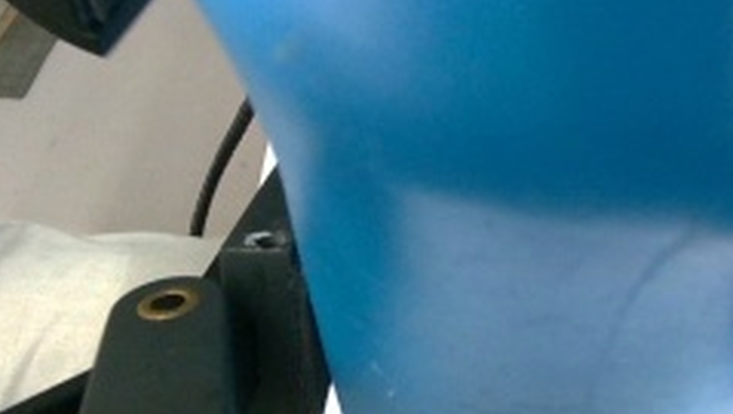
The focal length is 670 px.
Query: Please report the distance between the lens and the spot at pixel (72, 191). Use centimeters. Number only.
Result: 114.5
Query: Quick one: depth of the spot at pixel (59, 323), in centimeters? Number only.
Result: 43.4
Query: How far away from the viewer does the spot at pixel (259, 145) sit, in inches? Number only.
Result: 45.3
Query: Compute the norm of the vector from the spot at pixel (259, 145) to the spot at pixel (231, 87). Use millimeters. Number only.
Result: 178
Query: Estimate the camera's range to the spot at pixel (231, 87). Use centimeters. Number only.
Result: 126.3
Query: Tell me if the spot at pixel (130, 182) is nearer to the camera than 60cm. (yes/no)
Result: No.
